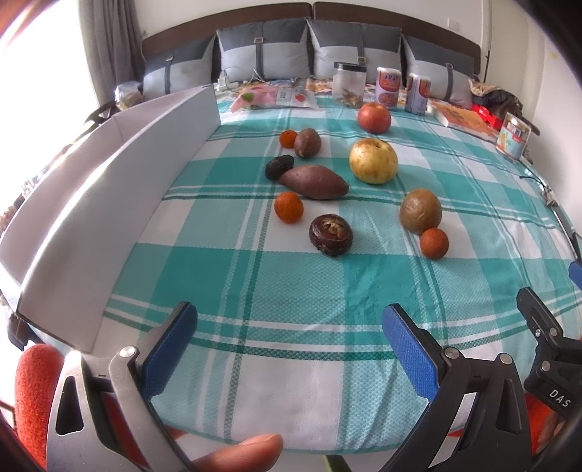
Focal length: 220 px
### Report the depth value at the dark round fruit at (330, 235). No need to be exact.
20 cm

### Need the farther of the small dark fruit at (279, 166) and the brown-green fruit at (421, 210) from the camera.
the small dark fruit

### Guess how far the sweet potato at (314, 182) is from the lens. No need to be exact.
24 cm

### Is the camera closer to the brown fruit at (307, 143) than to the white box at (108, 203)? Reply YES or NO.
NO

### If I'm looking through this camera, how far away is the checked cloth at (291, 286)? No need to be exact.
19 cm

### How far is the brown fruit at (307, 143) located from the checked cloth at (291, 286)? No need to be exact.
21 cm

### What's the camera depth reading for pixel (375, 71)? No need to be exact.
96 cm

### Which has the larger depth value, pixel (291, 354) or pixel (189, 312)?
pixel (291, 354)

